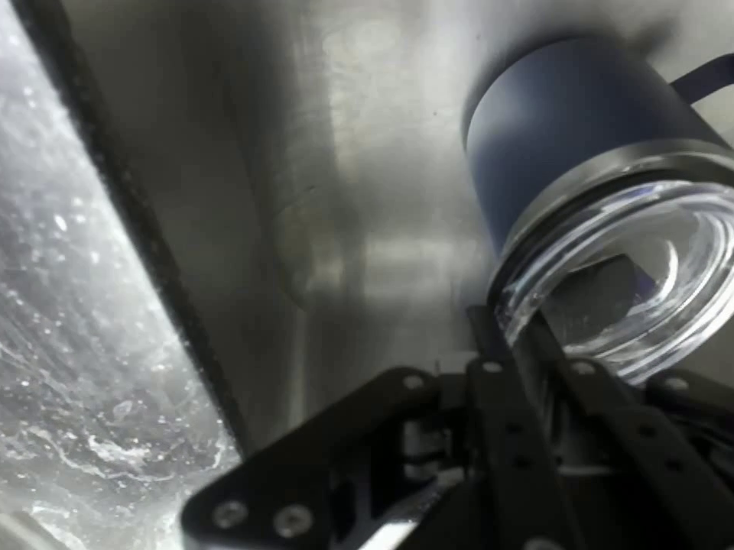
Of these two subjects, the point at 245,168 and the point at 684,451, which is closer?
the point at 684,451

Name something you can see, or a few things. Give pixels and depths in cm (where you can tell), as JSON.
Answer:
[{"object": "steel sink", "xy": [392, 169], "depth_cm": 27.3}, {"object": "navy mug", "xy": [582, 127], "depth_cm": 18.3}, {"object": "clear lid", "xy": [651, 268]}]

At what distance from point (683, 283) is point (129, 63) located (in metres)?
0.180

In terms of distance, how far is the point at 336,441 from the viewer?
0.328 feet

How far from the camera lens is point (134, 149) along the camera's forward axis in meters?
0.122

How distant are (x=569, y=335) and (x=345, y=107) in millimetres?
137

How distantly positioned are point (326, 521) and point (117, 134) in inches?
3.26

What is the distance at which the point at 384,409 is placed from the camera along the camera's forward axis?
10.9 centimetres

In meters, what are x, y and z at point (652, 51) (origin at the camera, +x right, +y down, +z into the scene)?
(0.123, -0.097, 0.234)

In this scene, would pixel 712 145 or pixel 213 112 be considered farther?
pixel 213 112

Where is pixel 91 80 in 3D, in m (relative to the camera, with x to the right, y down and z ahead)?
(-0.050, -0.035, 0.106)

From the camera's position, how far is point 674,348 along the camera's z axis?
19.5cm

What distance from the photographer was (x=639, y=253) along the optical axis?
0.611 ft

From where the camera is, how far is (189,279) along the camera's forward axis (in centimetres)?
14.8

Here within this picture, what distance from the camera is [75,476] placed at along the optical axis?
0.192m

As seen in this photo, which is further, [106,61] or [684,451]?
[106,61]

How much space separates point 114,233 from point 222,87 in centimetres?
11.0

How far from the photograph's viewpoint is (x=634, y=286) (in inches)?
7.50
